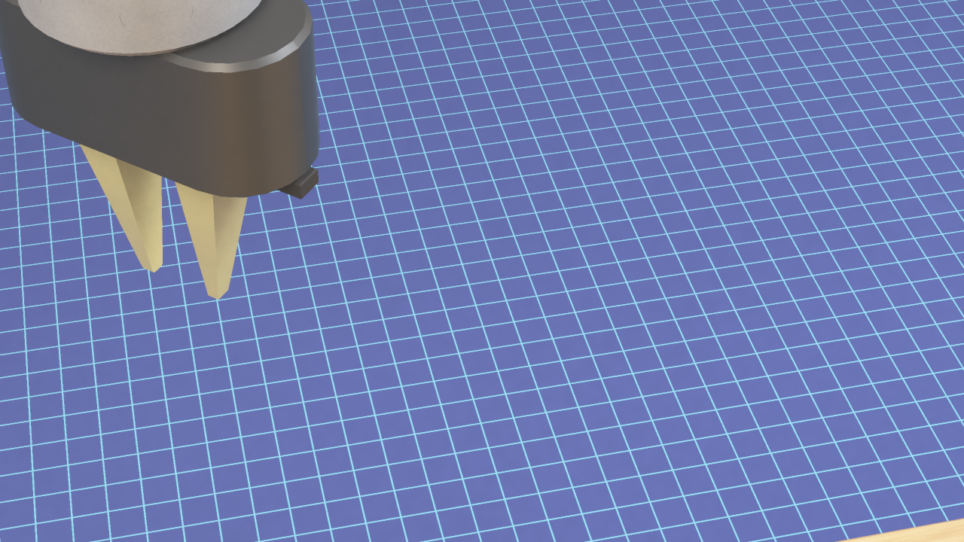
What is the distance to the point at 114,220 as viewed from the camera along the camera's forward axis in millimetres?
1875

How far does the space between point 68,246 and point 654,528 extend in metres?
0.706

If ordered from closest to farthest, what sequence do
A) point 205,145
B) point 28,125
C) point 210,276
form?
point 205,145 → point 210,276 → point 28,125

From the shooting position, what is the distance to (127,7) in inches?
18.63

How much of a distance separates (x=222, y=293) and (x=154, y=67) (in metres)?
0.112

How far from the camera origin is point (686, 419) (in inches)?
65.64

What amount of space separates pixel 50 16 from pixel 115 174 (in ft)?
0.277

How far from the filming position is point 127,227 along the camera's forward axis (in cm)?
57.9

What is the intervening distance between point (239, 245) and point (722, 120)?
58.3cm

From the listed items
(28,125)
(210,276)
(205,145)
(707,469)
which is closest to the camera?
(205,145)

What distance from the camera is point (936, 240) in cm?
186.5

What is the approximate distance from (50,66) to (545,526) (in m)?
1.106

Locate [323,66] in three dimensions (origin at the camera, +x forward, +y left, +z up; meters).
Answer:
(2.090, 0.191, 0.246)

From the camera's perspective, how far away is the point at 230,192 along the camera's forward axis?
0.515 metres

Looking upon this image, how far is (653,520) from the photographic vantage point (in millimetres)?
1575

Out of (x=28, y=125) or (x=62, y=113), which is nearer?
(x=62, y=113)

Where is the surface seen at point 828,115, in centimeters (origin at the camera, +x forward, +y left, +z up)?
(202.8, -40.5, 18.2)

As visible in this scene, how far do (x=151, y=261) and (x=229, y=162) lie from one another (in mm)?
96

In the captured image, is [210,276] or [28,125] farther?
[28,125]

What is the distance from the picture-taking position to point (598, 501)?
1.590 m

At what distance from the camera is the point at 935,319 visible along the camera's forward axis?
1.774 m

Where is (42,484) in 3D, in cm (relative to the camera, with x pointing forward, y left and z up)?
(159.9, 40.5, -19.7)

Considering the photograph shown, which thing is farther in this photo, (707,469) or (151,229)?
(707,469)
